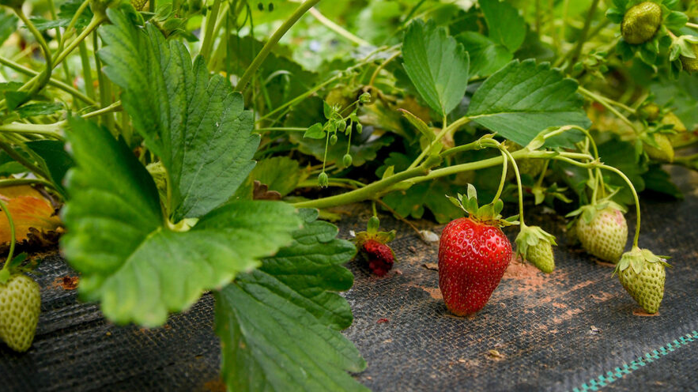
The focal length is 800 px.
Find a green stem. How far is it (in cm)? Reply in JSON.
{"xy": [363, 192], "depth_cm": 35.4}
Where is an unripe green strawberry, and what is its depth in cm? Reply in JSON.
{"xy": [13, 310], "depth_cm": 28.1}
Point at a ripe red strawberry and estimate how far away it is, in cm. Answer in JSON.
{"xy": [473, 255], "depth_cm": 32.2}
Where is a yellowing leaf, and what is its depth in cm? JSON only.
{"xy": [25, 223], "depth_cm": 36.7}
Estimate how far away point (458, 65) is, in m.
0.381
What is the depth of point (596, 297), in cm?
36.0
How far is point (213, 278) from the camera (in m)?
0.242
